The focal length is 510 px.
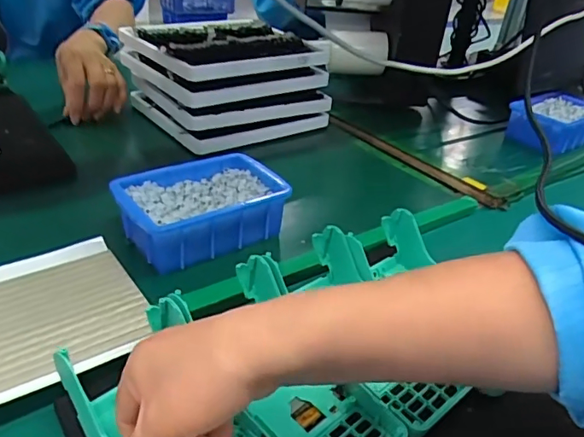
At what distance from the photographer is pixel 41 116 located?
69.4cm

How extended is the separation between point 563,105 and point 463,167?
0.871ft

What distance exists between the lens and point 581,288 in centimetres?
24.3

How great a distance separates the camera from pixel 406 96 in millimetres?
924

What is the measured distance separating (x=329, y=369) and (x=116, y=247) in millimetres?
278

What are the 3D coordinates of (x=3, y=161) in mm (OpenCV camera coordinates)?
(-327, -64, 578)

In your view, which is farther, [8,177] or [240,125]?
[240,125]

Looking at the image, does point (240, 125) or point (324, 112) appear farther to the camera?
point (324, 112)

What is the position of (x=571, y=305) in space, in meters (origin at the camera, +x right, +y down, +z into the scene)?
(0.133, 0.041, 0.242)

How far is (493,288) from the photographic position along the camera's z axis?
0.26 meters

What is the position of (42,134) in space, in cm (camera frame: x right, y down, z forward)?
(-31.6, -10.7, 64.6)

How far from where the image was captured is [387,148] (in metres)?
0.73

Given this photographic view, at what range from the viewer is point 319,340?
0.831 feet

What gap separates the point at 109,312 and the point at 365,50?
63.1 cm

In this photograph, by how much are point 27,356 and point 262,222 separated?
0.22 metres

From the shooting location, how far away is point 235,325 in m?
0.26

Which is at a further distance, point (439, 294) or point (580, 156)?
point (580, 156)

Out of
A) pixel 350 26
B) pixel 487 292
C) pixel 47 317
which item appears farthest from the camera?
pixel 350 26

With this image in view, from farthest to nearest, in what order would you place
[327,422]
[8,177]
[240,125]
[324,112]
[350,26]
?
[350,26]
[324,112]
[240,125]
[8,177]
[327,422]

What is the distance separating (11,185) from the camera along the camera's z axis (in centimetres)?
55.9

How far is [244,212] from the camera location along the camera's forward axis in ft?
1.48

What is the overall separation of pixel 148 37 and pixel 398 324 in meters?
0.56

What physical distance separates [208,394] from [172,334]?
44mm
